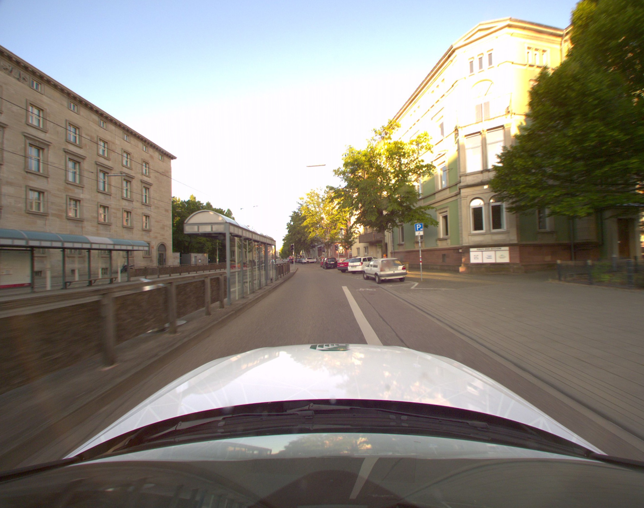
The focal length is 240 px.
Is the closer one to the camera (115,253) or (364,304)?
(364,304)

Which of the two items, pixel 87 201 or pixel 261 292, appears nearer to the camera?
pixel 261 292

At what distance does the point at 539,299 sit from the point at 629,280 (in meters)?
4.91

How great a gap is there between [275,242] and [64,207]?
2730cm

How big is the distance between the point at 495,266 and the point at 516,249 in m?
1.43

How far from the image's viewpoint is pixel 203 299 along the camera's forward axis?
5.75 meters

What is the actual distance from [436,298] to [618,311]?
158 inches

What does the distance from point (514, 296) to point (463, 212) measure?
379 inches

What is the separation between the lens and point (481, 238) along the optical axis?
15.4 meters

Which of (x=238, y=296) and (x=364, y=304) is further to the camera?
(x=238, y=296)

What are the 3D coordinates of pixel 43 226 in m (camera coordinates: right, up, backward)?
(-28.15, 2.54, -23.95)

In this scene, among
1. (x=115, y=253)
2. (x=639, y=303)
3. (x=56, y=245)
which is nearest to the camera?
(x=639, y=303)

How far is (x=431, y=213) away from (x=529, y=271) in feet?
22.2

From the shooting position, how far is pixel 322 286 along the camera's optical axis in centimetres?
1327

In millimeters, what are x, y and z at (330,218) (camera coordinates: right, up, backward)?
(634, 5862, -42150)

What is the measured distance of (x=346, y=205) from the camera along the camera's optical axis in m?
18.3

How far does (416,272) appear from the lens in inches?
740

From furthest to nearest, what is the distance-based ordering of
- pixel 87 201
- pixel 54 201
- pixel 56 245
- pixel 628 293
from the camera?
1. pixel 87 201
2. pixel 54 201
3. pixel 56 245
4. pixel 628 293

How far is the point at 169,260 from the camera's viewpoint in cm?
4210

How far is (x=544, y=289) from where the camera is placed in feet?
28.2

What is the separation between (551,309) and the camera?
5.94m

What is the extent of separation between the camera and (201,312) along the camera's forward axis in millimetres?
6453

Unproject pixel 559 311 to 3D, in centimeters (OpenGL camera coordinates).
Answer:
(551, -138, -571)
